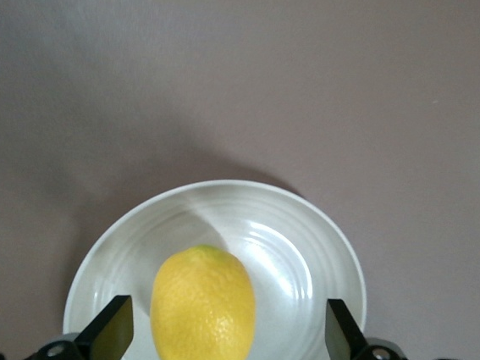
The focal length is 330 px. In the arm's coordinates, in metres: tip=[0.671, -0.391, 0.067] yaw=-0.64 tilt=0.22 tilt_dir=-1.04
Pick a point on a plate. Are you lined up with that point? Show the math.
Plate: at (297, 257)
Spot straight below the gripper: (227, 303)
Gap right in the picture ≈ 0.057 m
Gap up in the picture ≈ 0.001 m
Picture right, in the arm's axes = (cos(yaw), sin(yaw)) = (cos(-0.64), sin(-0.64)) = (0.802, -0.597)
Picture up, in the arm's axes = (-sin(yaw), cos(yaw)) = (0.597, 0.802)
Move = gap right × picture right + gap up × picture up = 0.057 × (0.802, -0.597) + 0.001 × (0.597, 0.802) = (0.046, -0.033) m
Target = tip + move = (0.671, -0.391) + (0.046, -0.033) = (0.717, -0.424) m
Length of the move = √(0.046² + (-0.033)²) = 0.057 m
Lined up (within 0.02 m)? 0.057 ≥ 0.02, so no
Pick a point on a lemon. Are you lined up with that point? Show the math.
Lemon: at (203, 300)
Spot straight below the gripper: (227, 303)
Gap right in the picture ≈ -0.012 m
Gap up in the picture ≈ 0.003 m
Picture right, in the arm's axes = (cos(yaw), sin(yaw)) = (cos(-0.64), sin(-0.64)) = (0.802, -0.597)
Picture up, in the arm's axes = (-sin(yaw), cos(yaw)) = (0.597, 0.802)
Move = gap right × picture right + gap up × picture up = -0.012 × (0.802, -0.597) + 0.003 × (0.597, 0.802) = (-0.008, 0.010) m
Target = tip + move = (0.671, -0.391) + (-0.008, 0.010) = (0.663, -0.381) m
Length of the move = √((-0.008)² + 0.010²) = 0.013 m
Lined up (within 0.02 m)? 0.013 < 0.02, so yes
